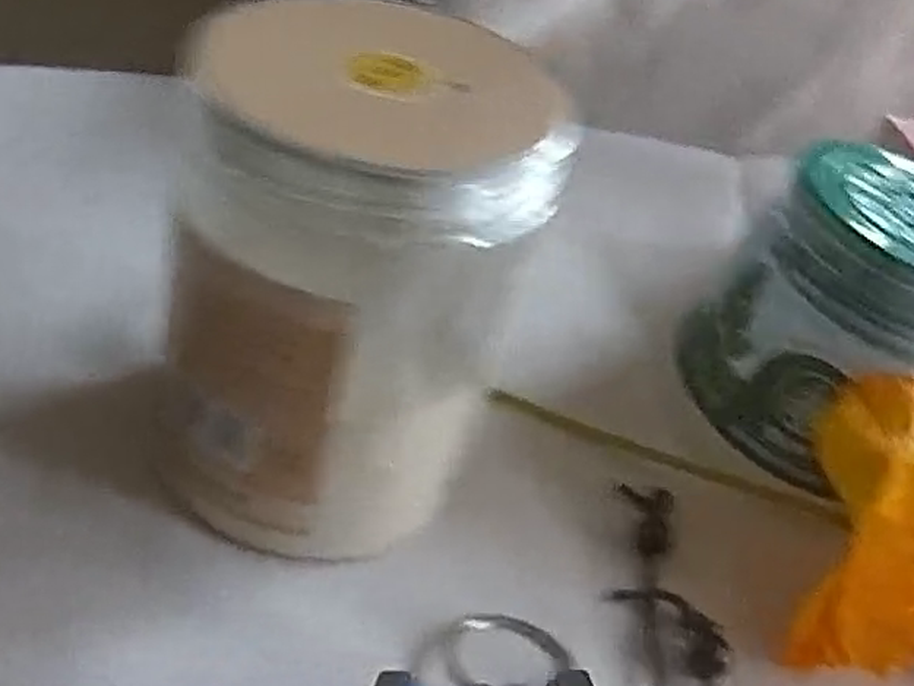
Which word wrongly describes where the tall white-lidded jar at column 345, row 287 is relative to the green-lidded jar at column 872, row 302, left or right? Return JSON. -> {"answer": "right"}
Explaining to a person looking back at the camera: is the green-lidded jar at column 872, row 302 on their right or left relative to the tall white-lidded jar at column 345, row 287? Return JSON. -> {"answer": "left"}
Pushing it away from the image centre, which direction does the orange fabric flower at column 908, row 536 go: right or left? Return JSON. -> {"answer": "right"}
